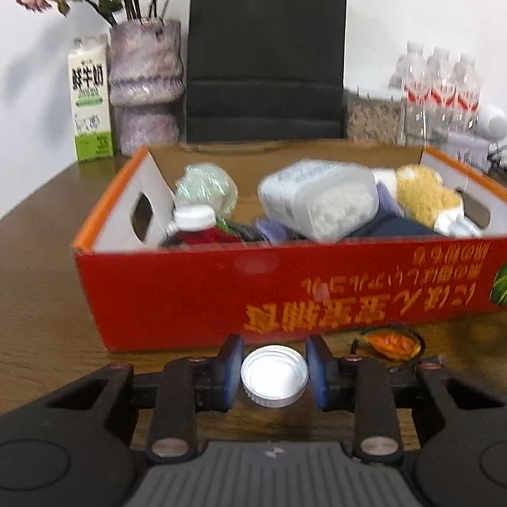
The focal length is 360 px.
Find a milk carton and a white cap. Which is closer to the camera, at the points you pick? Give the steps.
Milk carton: at (88, 76), depth ≈ 51.2 cm
White cap: at (192, 216), depth ≈ 24.8 cm
Comparison: 24.8 < 51.2
Answer: white cap
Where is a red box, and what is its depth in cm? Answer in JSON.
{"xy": [149, 298], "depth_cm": 17.9}
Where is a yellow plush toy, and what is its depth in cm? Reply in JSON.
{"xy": [421, 192], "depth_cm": 31.7}
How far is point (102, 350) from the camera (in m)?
0.202
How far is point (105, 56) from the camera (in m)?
0.506
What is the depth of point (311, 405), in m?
0.177
